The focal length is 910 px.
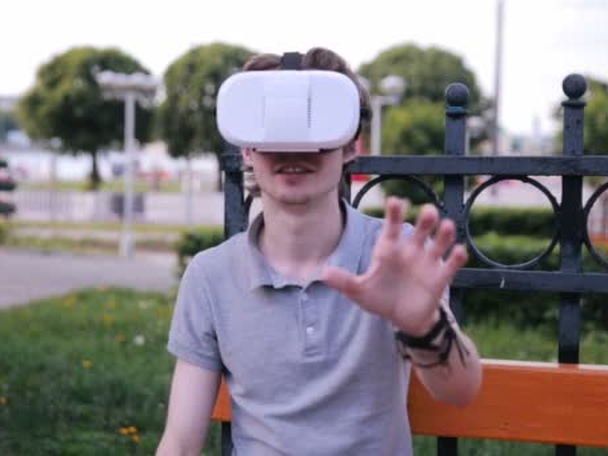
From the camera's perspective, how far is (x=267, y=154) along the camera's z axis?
1698mm

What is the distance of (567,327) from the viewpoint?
7.20ft

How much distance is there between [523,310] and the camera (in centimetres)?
694

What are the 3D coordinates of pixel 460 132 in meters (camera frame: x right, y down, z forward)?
(0.37, -0.23, 2.19)

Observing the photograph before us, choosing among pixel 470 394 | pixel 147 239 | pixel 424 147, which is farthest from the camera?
pixel 424 147

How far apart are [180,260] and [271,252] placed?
7.22m

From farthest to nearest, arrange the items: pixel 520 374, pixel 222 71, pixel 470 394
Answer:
pixel 222 71
pixel 520 374
pixel 470 394

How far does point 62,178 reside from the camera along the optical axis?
198ft

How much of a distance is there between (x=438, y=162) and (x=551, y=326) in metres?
4.93

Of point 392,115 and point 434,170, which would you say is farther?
point 392,115

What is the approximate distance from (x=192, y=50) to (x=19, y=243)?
50.9ft

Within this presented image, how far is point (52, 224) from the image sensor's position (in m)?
18.8

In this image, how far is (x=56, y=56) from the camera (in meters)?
30.9

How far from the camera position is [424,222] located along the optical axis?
1339 millimetres

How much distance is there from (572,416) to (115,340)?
4.05 meters

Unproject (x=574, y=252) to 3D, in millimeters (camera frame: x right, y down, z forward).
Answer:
(637, 58, 2168)

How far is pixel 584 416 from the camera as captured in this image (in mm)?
2096

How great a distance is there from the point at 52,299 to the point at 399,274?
268 inches

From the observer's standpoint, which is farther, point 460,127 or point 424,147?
point 424,147

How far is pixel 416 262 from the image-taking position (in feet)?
4.58

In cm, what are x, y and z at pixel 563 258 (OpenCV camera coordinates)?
(61, 7, 218)

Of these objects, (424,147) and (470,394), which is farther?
(424,147)

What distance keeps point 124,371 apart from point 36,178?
186 feet
